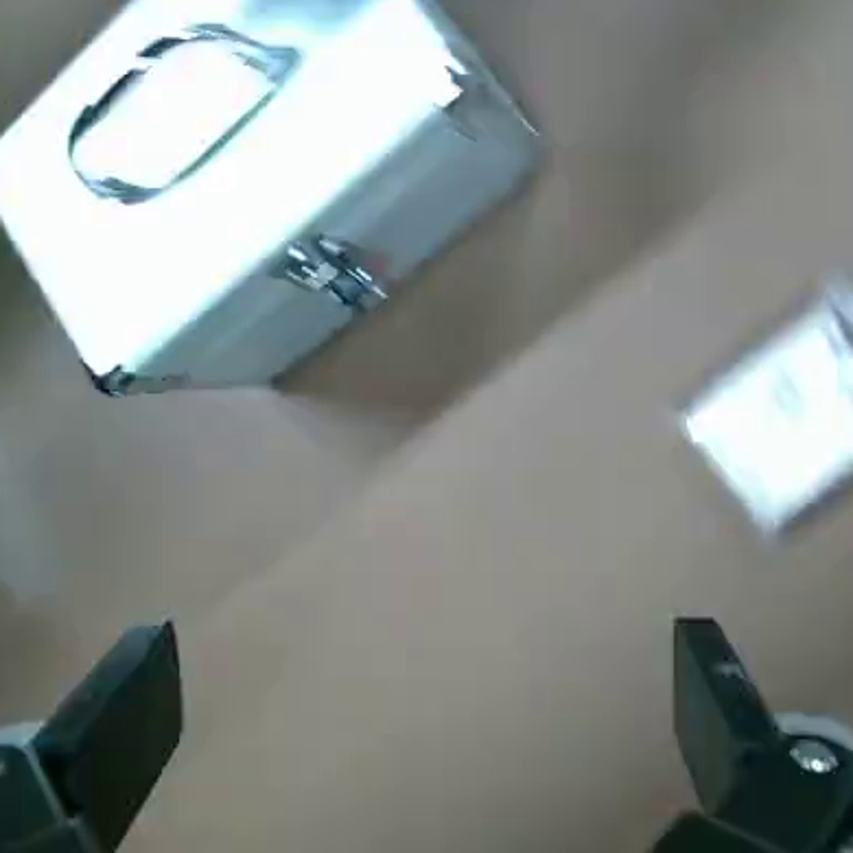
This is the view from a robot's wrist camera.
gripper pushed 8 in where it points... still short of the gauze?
yes

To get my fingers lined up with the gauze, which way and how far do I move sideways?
7.4 in to the right

